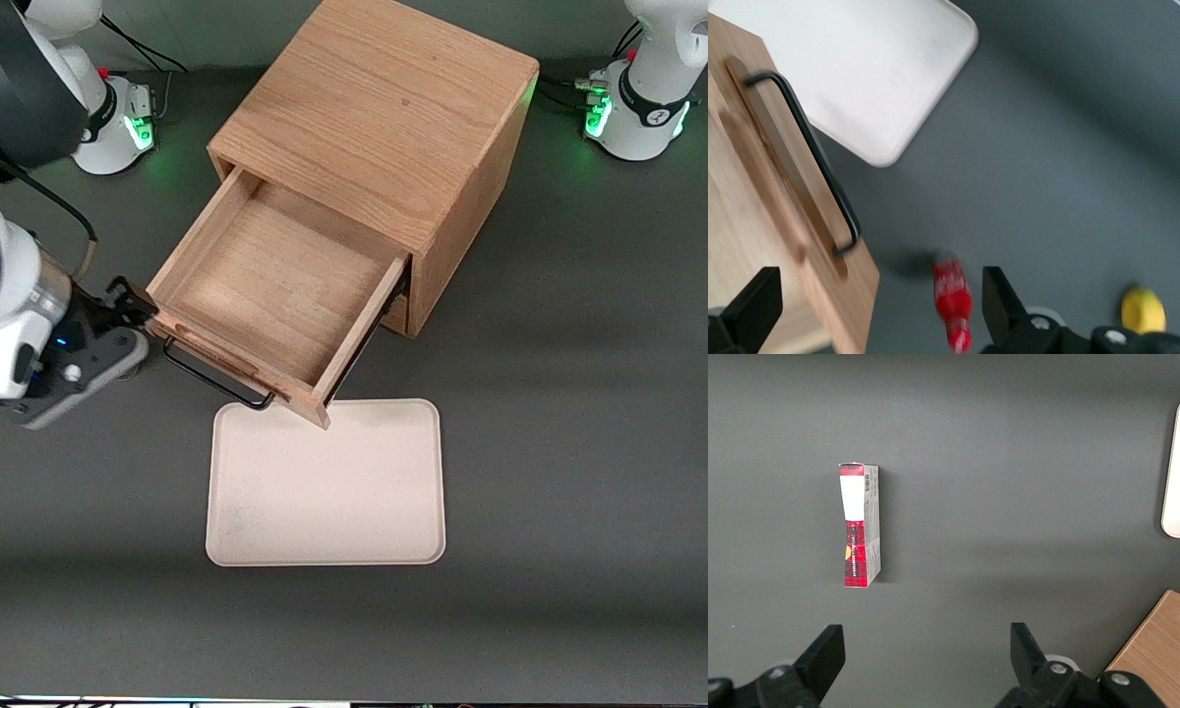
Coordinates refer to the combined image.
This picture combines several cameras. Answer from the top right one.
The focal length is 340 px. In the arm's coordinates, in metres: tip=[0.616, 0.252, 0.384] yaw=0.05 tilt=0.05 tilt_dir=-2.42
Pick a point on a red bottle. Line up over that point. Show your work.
Red bottle: pixel (954, 311)
Going straight down, the gripper lands at: (904, 149)
Offset right in the image ~ 0.064 m
Offset up in the image ~ -0.189 m
Image right, in the arm's axes = (cos(yaw), sin(yaw)) = (cos(0.05), sin(0.05)) = (0.999, 0.050)
Image up, in the arm's axes = (-sin(yaw), cos(yaw)) = (-0.050, 0.999)
Move = offset right * image right + offset up * image up = 0.064 * (0.999, 0.050) + (-0.189) * (-0.050, 0.999) = (0.073, -0.186) m
Goal = tip + move = (0.616, 0.252) + (0.073, -0.186) = (0.689, 0.066) m
Length of the move = sqrt(0.073**2 + (-0.186)**2) = 0.200 m
Lined up before moving (within 0.02 m)? 0.200 >= 0.02, so no
